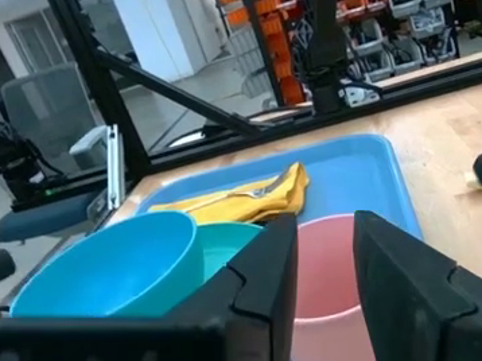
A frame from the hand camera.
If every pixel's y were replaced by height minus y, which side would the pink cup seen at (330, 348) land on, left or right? Right
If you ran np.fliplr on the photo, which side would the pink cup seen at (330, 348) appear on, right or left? Left
